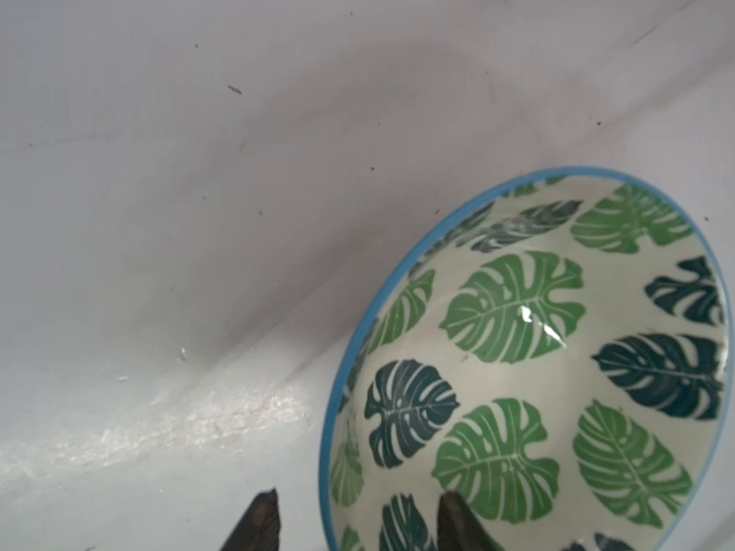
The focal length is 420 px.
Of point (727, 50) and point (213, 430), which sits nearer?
point (213, 430)

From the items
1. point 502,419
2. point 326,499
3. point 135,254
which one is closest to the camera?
point 326,499

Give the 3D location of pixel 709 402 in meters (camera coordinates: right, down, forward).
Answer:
(0.102, 0.036, 0.128)

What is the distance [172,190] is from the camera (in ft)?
0.387

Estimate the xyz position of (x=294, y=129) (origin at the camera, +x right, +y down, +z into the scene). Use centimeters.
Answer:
(-2.2, -4.1, 12.5)

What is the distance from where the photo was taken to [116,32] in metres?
0.107

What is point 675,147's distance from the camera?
0.563 ft

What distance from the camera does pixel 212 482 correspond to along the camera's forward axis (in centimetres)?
14.0

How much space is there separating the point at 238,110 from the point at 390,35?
5.1cm

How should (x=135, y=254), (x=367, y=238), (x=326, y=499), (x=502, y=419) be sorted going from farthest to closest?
(x=502, y=419)
(x=367, y=238)
(x=135, y=254)
(x=326, y=499)

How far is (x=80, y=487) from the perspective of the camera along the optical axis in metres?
0.127

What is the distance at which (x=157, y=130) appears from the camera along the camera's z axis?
0.114m

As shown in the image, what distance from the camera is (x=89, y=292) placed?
0.383 ft

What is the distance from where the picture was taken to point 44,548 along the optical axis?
0.127 meters

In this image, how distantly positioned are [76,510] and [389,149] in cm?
14.7

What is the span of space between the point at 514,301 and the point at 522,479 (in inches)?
2.41

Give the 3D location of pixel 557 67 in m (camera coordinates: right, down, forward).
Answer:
(0.066, -0.068, 0.148)

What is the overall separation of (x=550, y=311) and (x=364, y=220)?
0.249ft

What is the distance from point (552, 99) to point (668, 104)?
0.174 ft

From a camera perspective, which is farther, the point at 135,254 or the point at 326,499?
the point at 135,254

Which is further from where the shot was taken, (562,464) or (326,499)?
(562,464)

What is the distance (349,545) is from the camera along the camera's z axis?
0.327 ft

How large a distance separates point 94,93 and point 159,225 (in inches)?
1.38
